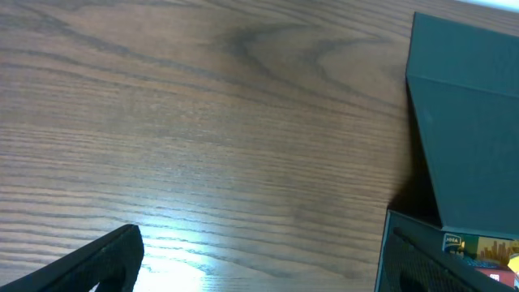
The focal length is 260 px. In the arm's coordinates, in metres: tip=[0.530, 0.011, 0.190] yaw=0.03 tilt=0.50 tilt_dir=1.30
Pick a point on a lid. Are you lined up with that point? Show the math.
Lid: at (462, 73)
Spot straight below the gripper: (231, 180)
Offset right in the image ≈ 0.287 m
Offset up in the image ≈ 0.133 m
Image right, in the arm's axes = (cos(yaw), sin(yaw)) = (cos(0.03), sin(0.03)) = (1.000, 0.030)
Image up, in the arm's axes = (-sin(yaw), cos(yaw)) = (-0.030, 1.000)
Move = offset right × image right + offset up × image up = 0.287 × (1.000, 0.030) + 0.133 × (-0.030, 1.000) = (0.283, 0.142) m
Target = tip + move = (0.530, 0.011) + (0.283, 0.142) = (0.813, 0.153) m
Length of the move = √(0.283² + 0.142²) = 0.317 m
Lined up (within 0.02 m)? 0.317 ≥ 0.02, so no
